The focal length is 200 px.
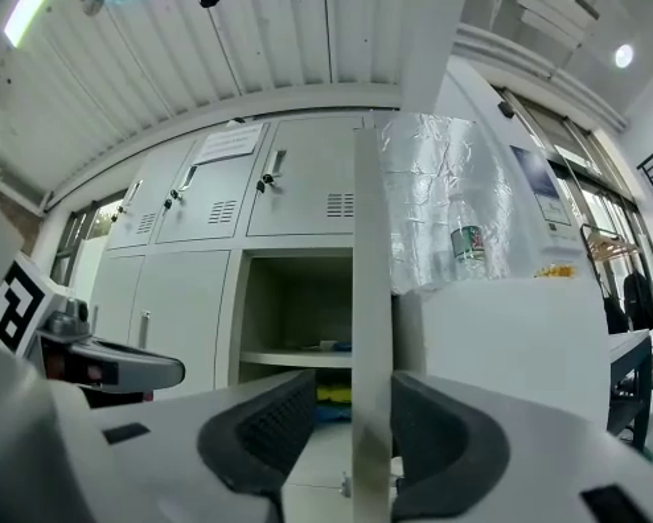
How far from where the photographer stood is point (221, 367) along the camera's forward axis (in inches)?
12.94

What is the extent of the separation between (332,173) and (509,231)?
478 mm

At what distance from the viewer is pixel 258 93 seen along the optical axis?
3.763 feet

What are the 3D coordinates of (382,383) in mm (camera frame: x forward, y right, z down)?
(96, 29, 67)

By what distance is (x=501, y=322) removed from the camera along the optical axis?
0.748 ft

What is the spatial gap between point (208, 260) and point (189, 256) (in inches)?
2.28

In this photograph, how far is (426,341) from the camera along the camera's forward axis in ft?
0.792

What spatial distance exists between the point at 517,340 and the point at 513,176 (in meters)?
1.344

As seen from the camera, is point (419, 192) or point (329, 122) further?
point (329, 122)

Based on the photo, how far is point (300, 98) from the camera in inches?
46.68

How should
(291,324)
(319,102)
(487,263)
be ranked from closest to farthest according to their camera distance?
(487,263) < (291,324) < (319,102)

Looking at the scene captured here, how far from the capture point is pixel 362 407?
0.308 feet

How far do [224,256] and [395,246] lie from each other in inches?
14.11

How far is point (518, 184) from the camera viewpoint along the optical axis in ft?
2.922

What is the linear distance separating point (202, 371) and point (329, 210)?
409 mm

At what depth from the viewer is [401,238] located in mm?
397

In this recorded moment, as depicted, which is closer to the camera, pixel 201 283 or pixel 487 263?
pixel 487 263

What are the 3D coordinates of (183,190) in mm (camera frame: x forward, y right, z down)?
(505, -411, -201)

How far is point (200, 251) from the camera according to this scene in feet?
1.385

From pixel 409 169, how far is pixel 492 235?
278mm

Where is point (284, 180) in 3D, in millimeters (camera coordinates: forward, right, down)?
(463, -102, -194)

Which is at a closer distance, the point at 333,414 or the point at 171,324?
the point at 171,324

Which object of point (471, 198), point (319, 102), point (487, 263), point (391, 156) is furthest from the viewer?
point (319, 102)
